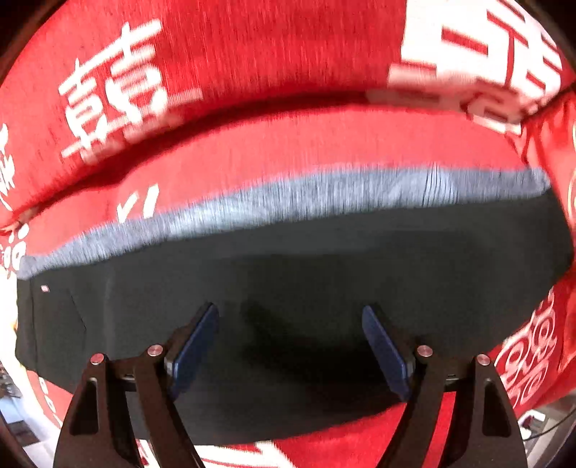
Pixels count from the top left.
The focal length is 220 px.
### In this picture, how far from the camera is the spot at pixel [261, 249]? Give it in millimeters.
Approx. 151 mm

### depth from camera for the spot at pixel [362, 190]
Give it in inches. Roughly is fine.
Approx. 6 in

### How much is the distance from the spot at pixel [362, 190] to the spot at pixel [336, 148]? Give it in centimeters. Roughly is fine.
Approx. 7 cm

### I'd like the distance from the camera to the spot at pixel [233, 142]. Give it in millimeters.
Approx. 206 mm

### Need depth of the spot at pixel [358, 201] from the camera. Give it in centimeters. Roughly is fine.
Approx. 15 cm

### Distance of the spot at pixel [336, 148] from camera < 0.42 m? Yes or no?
Yes

